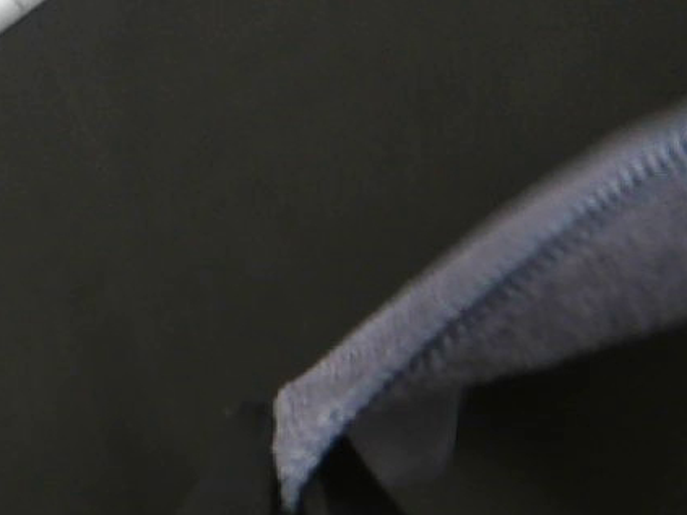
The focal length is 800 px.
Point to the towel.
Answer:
(522,275)

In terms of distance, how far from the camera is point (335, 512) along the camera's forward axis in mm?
86

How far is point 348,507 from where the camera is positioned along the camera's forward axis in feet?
0.285

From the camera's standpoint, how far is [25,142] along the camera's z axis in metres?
0.487

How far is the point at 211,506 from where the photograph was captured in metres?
0.087

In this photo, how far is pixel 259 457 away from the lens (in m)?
0.097

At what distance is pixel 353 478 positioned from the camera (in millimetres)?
93

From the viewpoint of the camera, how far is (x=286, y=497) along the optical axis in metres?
0.096

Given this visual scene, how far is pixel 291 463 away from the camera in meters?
0.097
